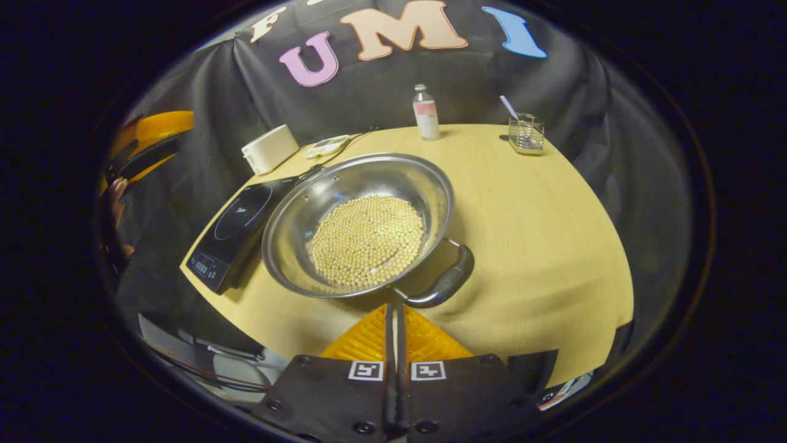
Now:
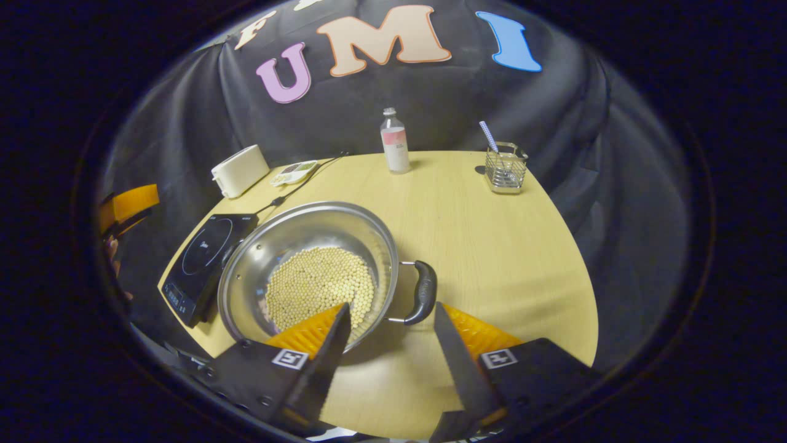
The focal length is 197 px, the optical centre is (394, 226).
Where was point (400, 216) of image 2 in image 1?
hidden
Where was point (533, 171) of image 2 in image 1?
[551, 142]
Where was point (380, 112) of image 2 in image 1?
[408, 90]
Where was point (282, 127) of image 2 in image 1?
[310, 108]
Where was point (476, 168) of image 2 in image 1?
[500, 137]
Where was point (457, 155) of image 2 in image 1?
[481, 127]
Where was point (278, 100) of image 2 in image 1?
[304, 84]
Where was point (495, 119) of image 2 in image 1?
[511, 97]
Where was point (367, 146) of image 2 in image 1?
[395, 122]
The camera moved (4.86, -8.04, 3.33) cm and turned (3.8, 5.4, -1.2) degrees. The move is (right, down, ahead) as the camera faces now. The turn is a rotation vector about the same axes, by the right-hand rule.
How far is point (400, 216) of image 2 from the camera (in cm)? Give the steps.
In image 1: hidden, so can't triangulate
Depth ≈ 37.8 cm
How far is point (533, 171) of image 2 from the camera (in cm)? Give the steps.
In image 1: (551, 142)
Lens distortion: too large to triangulate
Depth ≈ 55.5 cm
